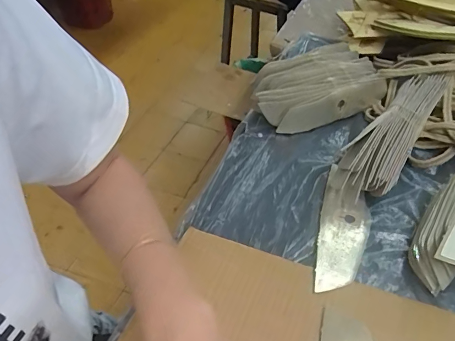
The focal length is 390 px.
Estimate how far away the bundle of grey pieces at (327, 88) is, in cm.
54.7
